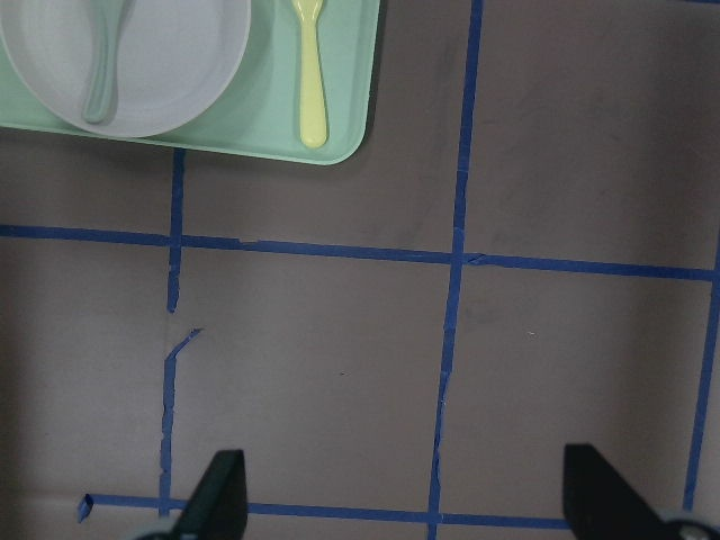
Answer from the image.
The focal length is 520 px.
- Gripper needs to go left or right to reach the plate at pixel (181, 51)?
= left
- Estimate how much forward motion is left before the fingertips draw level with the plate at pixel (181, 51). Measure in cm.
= 30
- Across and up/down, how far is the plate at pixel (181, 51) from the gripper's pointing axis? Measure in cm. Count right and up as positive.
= -17, 21
